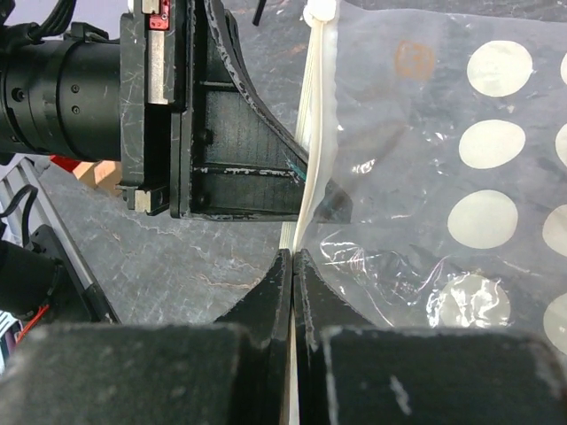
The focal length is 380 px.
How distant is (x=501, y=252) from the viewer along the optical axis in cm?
22.6

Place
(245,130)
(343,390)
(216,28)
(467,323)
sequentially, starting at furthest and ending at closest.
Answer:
(467,323), (245,130), (216,28), (343,390)

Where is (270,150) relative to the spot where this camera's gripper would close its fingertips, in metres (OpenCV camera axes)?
(-0.010, -0.047, 0.035)

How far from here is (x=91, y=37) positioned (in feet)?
0.604

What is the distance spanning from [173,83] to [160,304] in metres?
0.235

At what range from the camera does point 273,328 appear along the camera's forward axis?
7.5 centimetres

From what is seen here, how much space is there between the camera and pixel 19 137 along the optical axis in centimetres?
18.1

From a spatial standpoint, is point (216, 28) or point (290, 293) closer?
point (290, 293)

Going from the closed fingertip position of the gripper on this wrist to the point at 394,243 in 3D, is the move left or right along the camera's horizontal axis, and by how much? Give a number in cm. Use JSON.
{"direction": "right", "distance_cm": 7.0}

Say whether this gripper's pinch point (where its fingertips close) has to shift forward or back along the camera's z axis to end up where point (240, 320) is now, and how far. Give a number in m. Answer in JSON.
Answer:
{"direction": "back", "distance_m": 0.069}

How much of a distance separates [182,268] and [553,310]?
280 mm

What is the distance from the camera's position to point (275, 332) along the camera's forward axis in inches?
2.87

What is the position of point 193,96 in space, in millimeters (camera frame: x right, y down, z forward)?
(-39, -51, 170)

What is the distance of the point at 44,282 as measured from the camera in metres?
0.394

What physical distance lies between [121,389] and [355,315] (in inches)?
2.33

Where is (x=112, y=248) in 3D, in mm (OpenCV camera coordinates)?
(-180, 38, 411)

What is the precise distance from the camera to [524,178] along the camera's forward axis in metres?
0.237

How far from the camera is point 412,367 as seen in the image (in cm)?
3.1

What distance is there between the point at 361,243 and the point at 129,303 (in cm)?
22.9

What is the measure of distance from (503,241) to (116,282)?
1.115 feet

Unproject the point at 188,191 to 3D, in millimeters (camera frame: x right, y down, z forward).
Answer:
(-43, -9, 177)

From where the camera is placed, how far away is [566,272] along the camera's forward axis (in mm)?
210

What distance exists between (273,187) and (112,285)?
0.880 ft

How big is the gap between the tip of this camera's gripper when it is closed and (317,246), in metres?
0.111

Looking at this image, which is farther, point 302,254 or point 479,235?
point 479,235

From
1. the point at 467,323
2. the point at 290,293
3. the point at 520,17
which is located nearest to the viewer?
the point at 290,293

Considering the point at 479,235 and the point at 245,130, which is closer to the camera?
the point at 245,130
